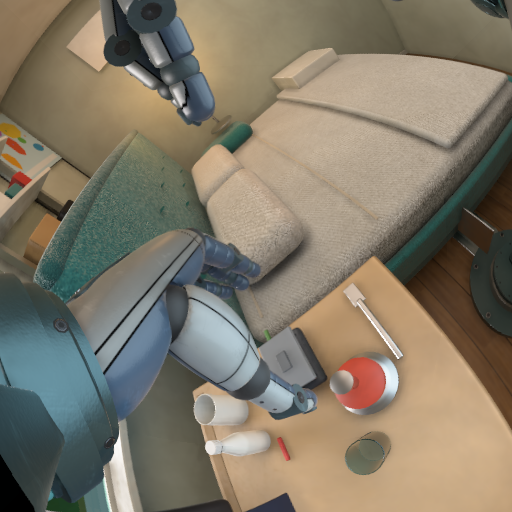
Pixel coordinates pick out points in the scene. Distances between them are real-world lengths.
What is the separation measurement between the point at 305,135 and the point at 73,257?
1.370 m

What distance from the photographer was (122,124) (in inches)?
68.31

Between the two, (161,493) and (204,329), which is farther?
(161,493)

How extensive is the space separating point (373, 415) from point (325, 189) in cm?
91.1

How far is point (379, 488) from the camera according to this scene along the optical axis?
0.255m

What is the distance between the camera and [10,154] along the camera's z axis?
1034 millimetres

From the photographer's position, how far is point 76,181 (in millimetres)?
1672

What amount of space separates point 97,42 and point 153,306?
8.051 feet

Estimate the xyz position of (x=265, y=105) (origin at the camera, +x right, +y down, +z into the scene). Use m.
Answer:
(0.093, -1.473, 2.067)

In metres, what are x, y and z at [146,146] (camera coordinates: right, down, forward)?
(-0.859, -0.859, 1.642)

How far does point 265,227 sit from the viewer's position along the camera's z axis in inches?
35.83

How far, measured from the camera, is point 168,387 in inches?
45.69

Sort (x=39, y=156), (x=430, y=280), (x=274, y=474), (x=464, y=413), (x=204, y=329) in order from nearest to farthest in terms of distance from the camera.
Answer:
(x=204, y=329), (x=464, y=413), (x=274, y=474), (x=430, y=280), (x=39, y=156)

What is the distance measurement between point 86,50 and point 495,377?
11.047 feet

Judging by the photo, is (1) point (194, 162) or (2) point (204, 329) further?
(1) point (194, 162)

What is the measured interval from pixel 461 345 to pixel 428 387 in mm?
785

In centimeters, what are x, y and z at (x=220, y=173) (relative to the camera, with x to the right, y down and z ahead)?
(-21.6, -50.3, 141.3)

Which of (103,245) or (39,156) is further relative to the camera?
(39,156)

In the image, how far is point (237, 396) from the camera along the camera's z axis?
0.092m

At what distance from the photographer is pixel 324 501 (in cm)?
29.2

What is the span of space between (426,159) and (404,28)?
2711 mm

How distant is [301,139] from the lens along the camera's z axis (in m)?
1.354

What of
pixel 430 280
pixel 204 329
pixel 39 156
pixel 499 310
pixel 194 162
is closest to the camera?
pixel 204 329
